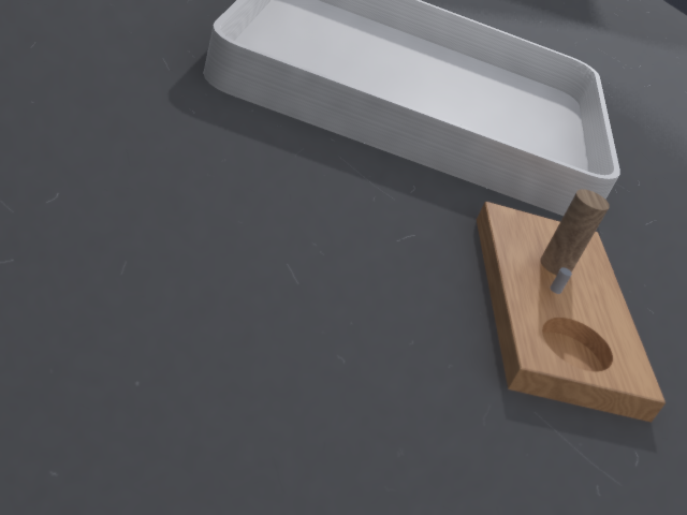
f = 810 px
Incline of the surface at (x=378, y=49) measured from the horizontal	0 deg
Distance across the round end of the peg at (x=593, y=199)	1.5 cm
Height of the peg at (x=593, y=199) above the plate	3.6 cm
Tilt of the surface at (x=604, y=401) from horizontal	90 deg
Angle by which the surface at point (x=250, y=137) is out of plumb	90 deg
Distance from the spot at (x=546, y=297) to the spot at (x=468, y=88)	21.7 cm
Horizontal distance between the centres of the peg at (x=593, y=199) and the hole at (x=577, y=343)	5.1 cm
